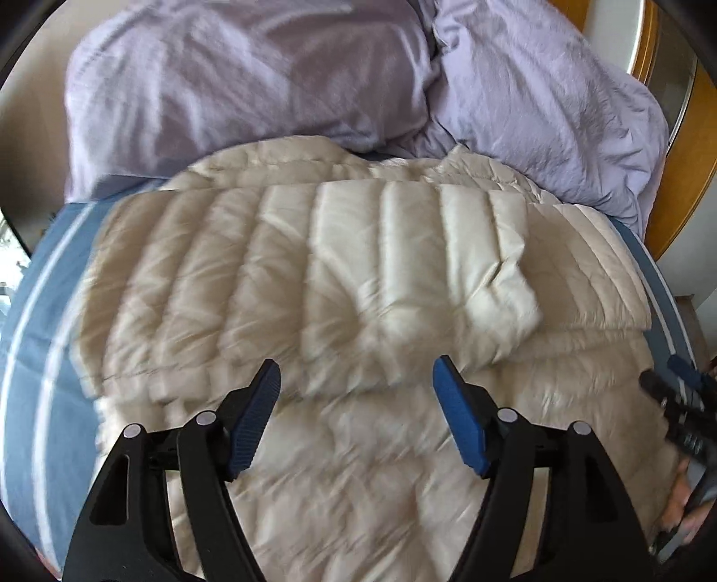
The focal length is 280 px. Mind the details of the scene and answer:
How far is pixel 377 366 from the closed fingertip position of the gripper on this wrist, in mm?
19

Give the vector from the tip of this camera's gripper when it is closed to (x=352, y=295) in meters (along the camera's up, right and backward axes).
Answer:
(0.032, -0.002, -0.031)

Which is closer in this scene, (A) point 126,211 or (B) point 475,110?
(A) point 126,211

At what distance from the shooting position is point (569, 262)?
0.675ft

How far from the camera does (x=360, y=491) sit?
105 millimetres

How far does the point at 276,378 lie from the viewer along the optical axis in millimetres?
106

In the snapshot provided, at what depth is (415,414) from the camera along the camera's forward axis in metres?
0.130

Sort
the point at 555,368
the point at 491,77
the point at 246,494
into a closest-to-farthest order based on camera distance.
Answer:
the point at 246,494 < the point at 555,368 < the point at 491,77

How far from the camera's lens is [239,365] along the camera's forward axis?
0.131 metres

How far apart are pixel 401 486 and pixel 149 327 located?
164mm

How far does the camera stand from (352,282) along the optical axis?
0.163 meters

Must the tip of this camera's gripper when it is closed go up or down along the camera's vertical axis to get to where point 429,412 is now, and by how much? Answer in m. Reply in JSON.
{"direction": "down", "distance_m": 0.029}

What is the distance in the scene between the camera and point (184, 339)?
130mm

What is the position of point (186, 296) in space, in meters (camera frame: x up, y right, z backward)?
(-0.004, -0.103, -0.144)

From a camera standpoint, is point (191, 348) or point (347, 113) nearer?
point (191, 348)

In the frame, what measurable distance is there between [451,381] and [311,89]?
30.3cm

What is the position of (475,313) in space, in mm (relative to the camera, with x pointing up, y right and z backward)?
(-13, 71, -154)

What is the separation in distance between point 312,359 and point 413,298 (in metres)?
0.066

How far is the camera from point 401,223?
0.566 ft

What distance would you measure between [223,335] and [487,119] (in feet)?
1.208

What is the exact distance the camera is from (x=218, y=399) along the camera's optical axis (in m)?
0.124

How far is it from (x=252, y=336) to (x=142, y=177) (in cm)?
31.5

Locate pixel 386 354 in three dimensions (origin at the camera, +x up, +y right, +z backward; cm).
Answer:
(-3.5, 1.6, -14.9)

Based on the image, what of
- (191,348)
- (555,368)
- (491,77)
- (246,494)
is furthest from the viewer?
(491,77)

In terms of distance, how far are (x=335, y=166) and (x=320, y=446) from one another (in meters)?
0.237

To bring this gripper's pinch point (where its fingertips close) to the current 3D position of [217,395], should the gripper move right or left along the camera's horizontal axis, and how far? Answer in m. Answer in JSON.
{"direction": "left", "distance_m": 0.073}

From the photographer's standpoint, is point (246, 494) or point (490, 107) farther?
point (490, 107)
